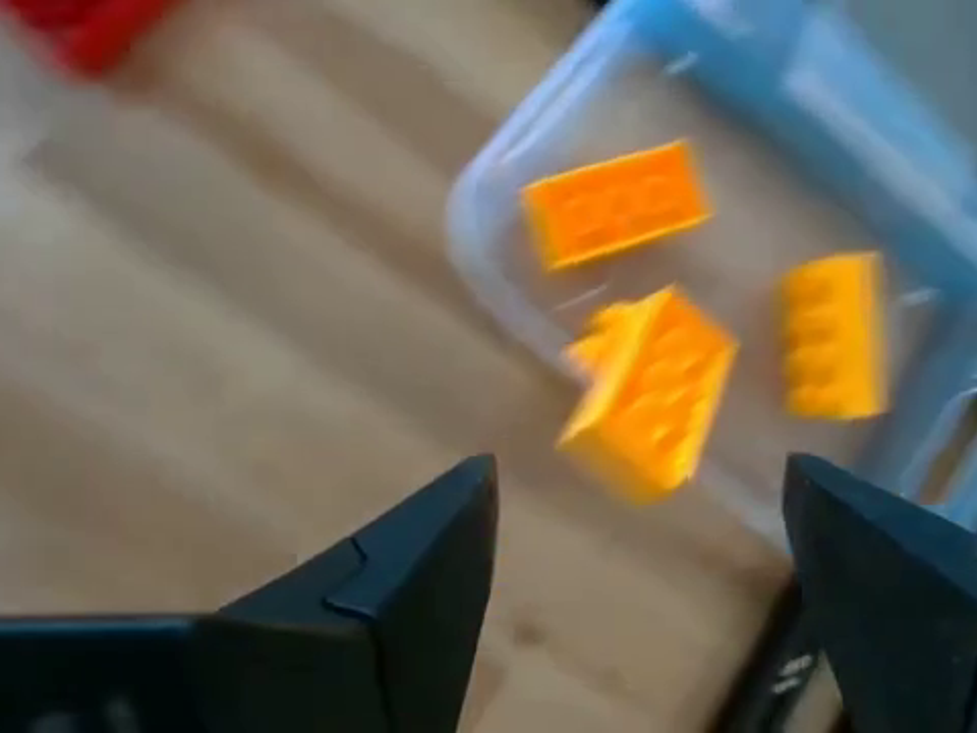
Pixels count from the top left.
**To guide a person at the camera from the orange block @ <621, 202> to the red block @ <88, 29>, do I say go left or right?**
Left.

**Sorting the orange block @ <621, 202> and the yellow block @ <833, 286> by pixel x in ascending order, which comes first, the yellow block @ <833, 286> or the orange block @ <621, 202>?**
The orange block.

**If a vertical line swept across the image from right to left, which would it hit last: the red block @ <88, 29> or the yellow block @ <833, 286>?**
The red block.

